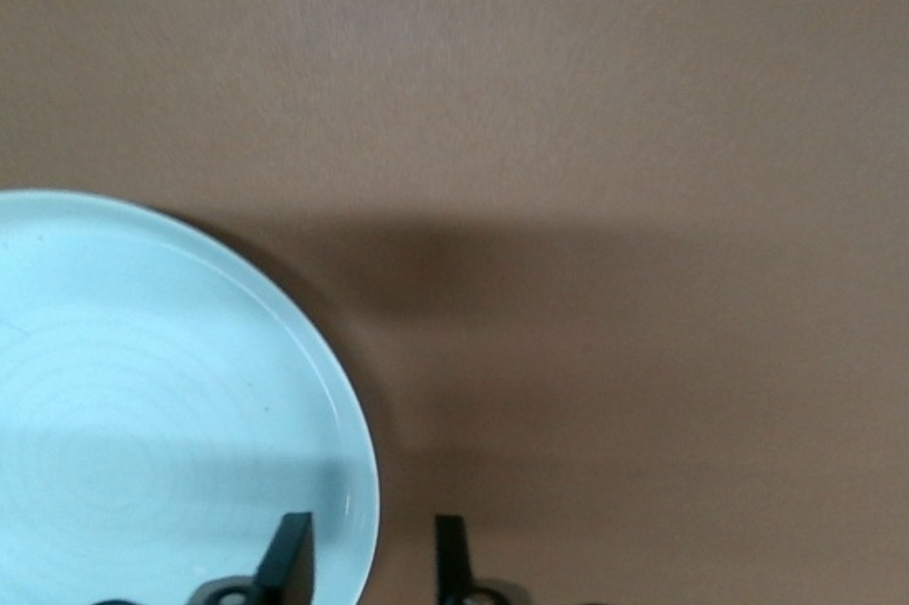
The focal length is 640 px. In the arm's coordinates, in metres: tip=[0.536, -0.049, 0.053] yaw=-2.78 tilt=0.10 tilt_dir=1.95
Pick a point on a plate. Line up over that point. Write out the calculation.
Plate: pixel (113, 406)
Spot straight below the gripper: (383, 480)
Error right in the picture ≈ -0.087 m
Error up in the picture ≈ 0.023 m
Picture right, in the arm's axes = (cos(yaw), sin(yaw)) = (cos(-2.78), sin(-2.78)) = (-0.935, -0.354)
Picture up, in the arm's axes = (-sin(yaw), cos(yaw)) = (0.354, -0.935)
Move = error right * picture right + error up * picture up = -0.087 * (-0.935, -0.354) + 0.023 * (0.354, -0.935) = (0.089, 0.009) m
Goal = tip + move = (0.536, -0.049) + (0.089, 0.009) = (0.625, -0.040) m
Distance to move = sqrt(0.089^2 + 0.009^2) = 0.089 m
Lined up to begin with (within 0.02 m)? 0.089 >= 0.02, so no
